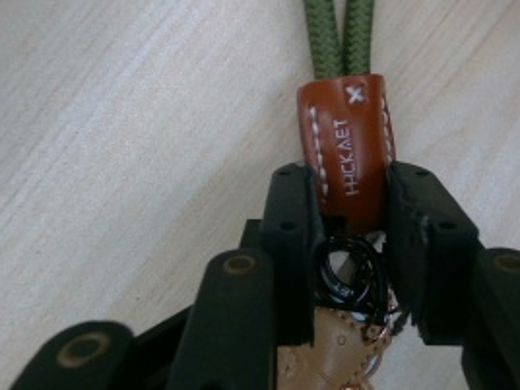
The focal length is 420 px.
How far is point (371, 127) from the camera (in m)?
0.086
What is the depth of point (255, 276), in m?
0.063
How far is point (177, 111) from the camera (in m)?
0.105
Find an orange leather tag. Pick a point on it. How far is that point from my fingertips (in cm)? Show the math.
Where the fingertips would meet: at (352, 195), depth ≈ 11.4 cm
Orange leather tag: at (346, 132), depth ≈ 8.5 cm
Ahead = object depth - fingertip depth = 8.5 - 11.4 = -2.9 cm
Right of the fingertips ≈ -0.4 cm
Down from the fingertips ≈ -1.4 cm
Straight-line distance = √(ahead² + right² + down²) = √((-2.9)² + (-0.4)² + (-1.4)²) = 3.2 cm
